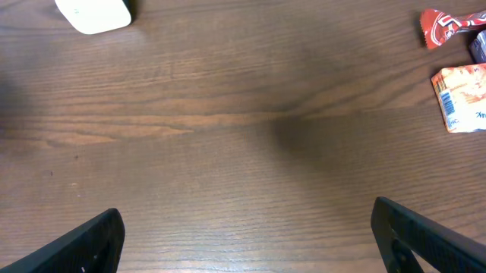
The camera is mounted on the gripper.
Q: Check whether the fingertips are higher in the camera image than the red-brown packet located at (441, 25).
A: No
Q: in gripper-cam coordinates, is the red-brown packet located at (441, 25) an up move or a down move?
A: Up
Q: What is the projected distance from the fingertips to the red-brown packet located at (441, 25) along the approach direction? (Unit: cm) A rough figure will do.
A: ~25 cm
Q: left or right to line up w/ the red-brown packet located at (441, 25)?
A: Right
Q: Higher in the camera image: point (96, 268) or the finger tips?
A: The finger tips
